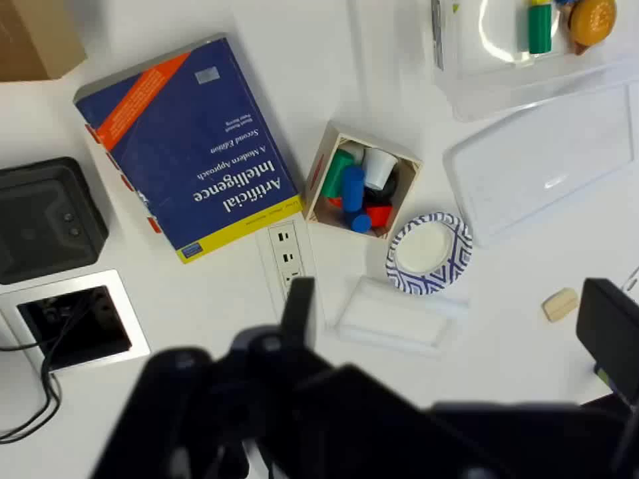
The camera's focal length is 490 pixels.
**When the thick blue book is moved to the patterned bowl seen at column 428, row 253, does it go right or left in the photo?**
right

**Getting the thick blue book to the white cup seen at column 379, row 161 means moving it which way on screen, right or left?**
right

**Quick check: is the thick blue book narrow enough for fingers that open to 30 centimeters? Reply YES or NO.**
YES

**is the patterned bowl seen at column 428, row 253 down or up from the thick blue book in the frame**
down

